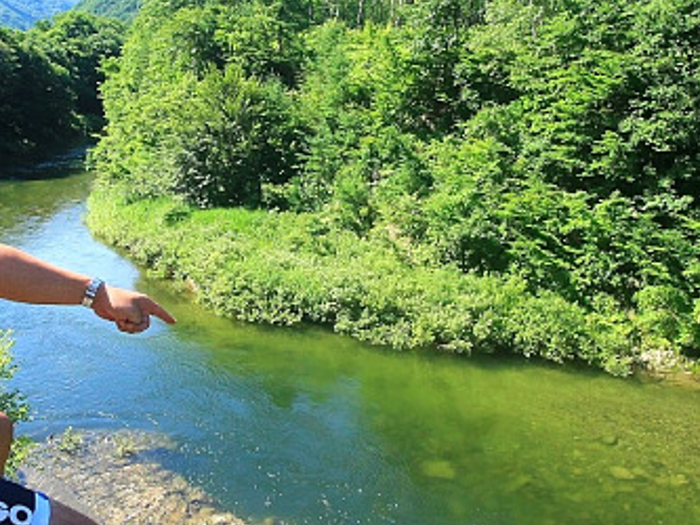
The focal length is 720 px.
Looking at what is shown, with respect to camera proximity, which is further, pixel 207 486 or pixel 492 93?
pixel 492 93

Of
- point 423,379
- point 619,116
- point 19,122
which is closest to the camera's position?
point 423,379

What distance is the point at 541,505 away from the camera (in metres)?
11.2

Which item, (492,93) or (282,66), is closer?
(492,93)

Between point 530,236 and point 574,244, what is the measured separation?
1062mm

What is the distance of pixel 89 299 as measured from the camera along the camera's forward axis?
280 centimetres

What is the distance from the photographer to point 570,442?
521 inches

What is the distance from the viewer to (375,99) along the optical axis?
25.5 metres

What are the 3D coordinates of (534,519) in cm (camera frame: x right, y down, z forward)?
(261, 372, 1086)

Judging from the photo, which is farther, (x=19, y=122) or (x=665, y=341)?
(x=19, y=122)

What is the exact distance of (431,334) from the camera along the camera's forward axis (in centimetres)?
1680

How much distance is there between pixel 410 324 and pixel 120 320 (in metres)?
14.5

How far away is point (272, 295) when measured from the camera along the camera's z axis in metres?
18.1

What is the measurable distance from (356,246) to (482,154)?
4237 mm

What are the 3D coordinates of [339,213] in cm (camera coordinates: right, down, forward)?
(-43, -156, 2262)

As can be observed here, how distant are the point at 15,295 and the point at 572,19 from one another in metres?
19.8

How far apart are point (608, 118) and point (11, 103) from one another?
134 feet

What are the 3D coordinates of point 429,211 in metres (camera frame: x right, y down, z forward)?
(2.08, -1.42, 20.08)

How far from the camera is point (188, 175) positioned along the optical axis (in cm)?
2685

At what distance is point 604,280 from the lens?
59.5 feet

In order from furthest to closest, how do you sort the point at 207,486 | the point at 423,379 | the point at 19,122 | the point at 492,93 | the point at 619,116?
the point at 19,122, the point at 492,93, the point at 619,116, the point at 423,379, the point at 207,486

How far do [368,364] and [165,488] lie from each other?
6729 millimetres

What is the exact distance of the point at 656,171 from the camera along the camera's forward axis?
18.1 metres
